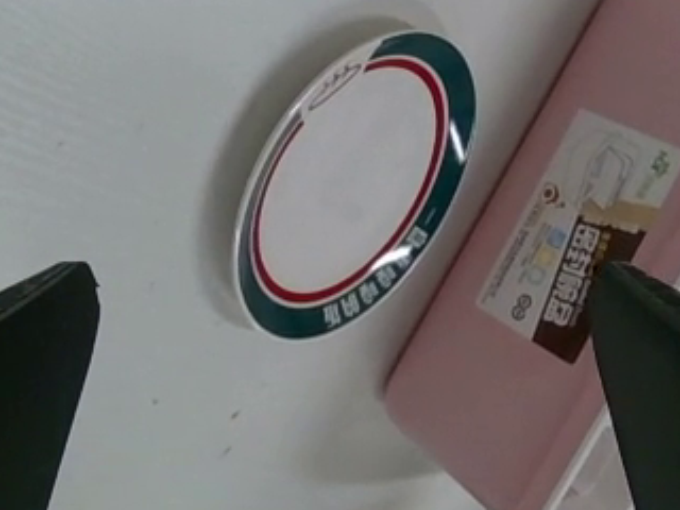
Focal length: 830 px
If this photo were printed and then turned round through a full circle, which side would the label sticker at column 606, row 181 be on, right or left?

right

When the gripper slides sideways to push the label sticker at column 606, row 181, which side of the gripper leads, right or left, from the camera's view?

right

